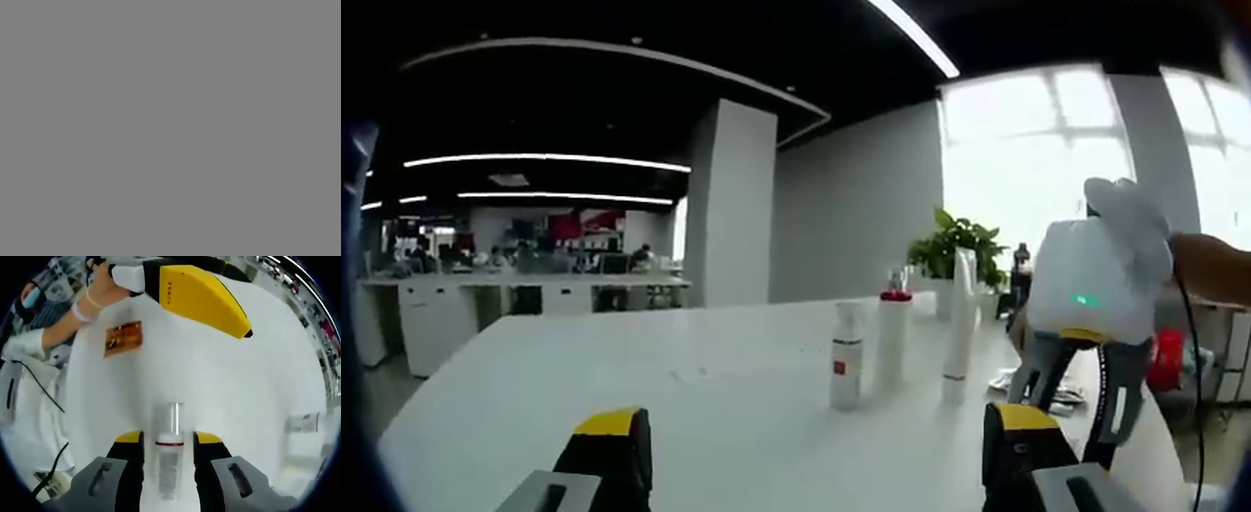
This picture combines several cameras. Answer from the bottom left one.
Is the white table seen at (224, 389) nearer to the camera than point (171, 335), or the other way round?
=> the white table seen at (224, 389)
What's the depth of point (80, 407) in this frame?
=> about 13.0 centimeters
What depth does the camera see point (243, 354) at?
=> about 15.2 centimeters
